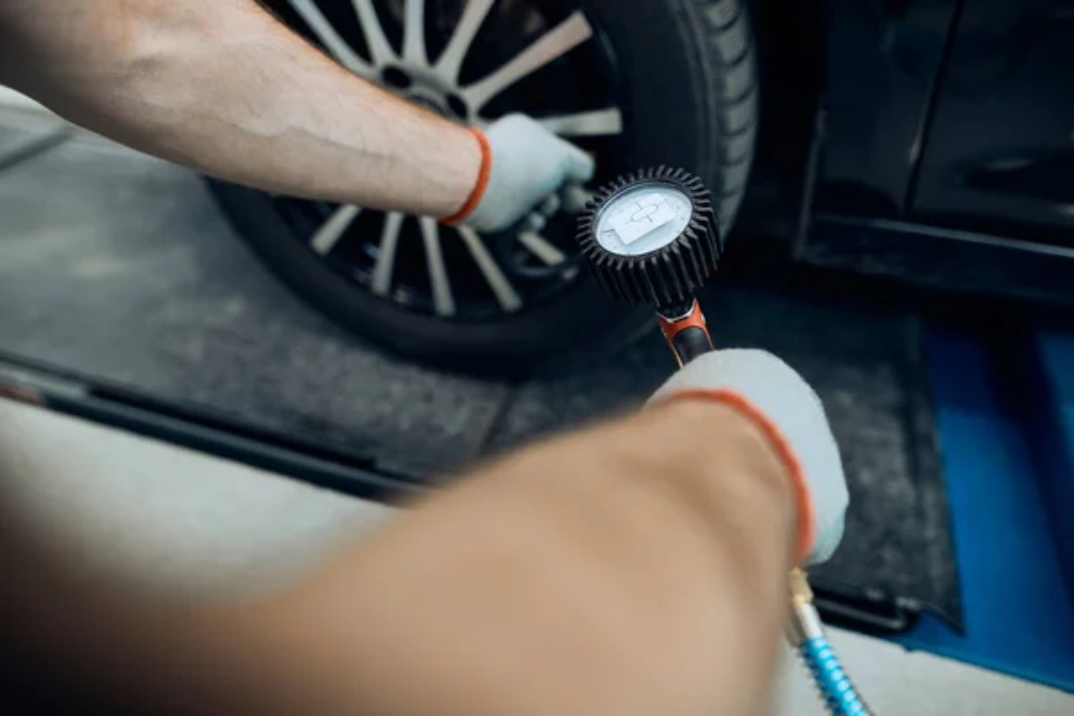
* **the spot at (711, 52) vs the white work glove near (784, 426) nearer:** white work glove near (784, 426)
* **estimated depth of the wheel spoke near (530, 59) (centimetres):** 116
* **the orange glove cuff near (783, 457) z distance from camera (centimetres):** 70
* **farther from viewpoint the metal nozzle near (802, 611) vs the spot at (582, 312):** spot at (582, 312)
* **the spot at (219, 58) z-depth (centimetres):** 98
